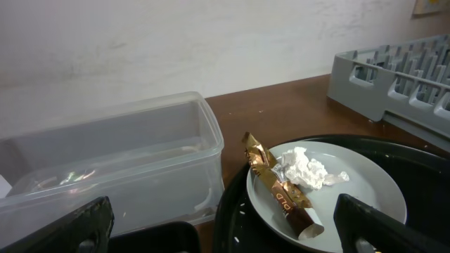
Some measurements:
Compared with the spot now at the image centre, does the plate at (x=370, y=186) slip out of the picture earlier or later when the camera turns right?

later

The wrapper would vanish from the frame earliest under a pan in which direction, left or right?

left

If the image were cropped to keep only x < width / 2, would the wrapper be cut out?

yes

